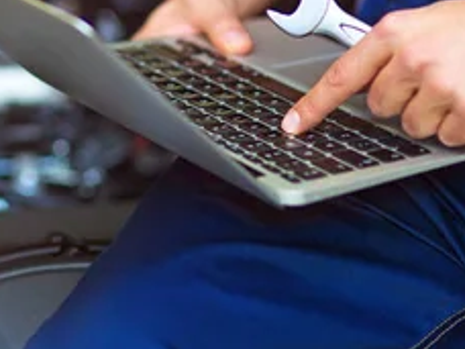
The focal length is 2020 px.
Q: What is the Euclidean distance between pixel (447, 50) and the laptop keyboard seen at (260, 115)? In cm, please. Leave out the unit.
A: 13.0
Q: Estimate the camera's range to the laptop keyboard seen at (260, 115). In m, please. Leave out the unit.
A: 1.141
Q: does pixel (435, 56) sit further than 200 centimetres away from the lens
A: no
